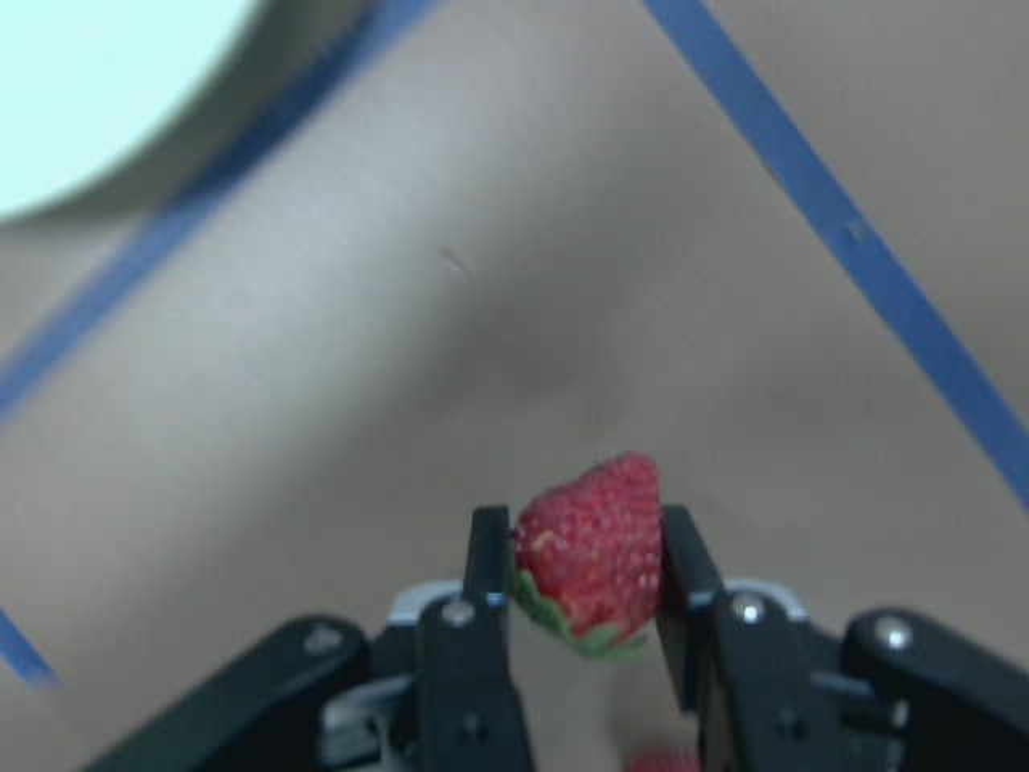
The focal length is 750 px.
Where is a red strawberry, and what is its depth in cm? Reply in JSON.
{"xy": [587, 537], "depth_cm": 13.2}
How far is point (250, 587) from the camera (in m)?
0.185
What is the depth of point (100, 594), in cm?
18.9
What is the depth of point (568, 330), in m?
0.167
